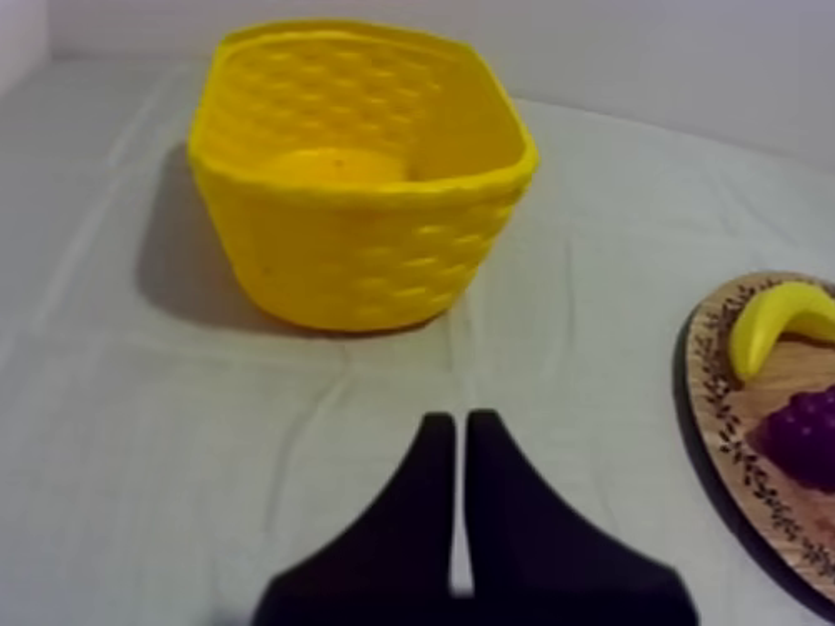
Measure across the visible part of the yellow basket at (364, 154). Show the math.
Actual span ≈ 17.5 cm
Edge pixels: (189, 149), (513, 206)
Apparent span = sqrt((513 - 189)^2 + (206 - 149)^2) = 329 px
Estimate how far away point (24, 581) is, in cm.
23.0
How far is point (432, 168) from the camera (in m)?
0.480
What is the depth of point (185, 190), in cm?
46.4
